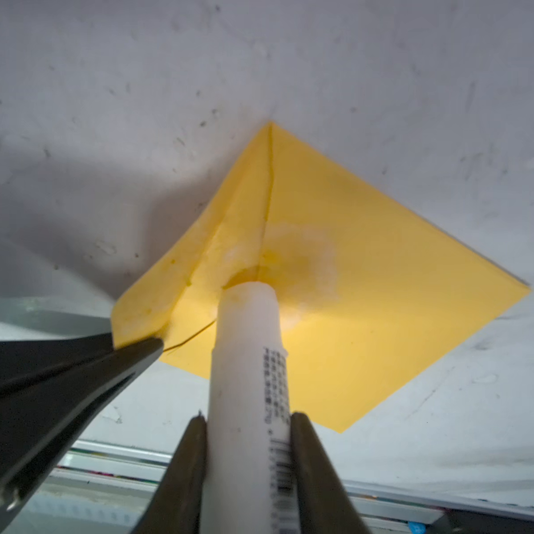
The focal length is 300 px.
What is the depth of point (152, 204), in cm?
10.0
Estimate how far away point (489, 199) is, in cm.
9.2
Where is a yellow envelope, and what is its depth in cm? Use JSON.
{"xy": [386, 293], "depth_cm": 11.4}
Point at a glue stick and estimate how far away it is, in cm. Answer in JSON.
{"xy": [249, 484], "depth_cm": 6.8}
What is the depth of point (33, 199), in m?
0.102
